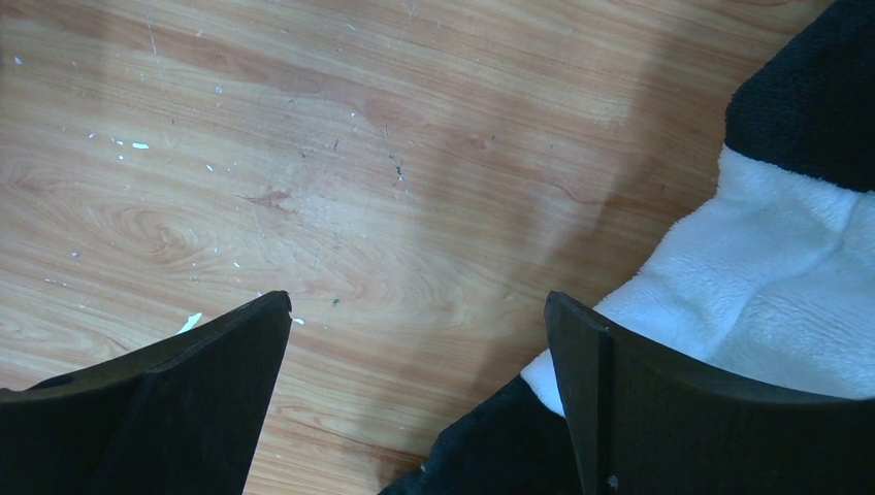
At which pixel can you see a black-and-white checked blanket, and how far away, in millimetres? (785,259), 143 mm
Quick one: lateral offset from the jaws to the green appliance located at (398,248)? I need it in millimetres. I can't find the green appliance in this picture.
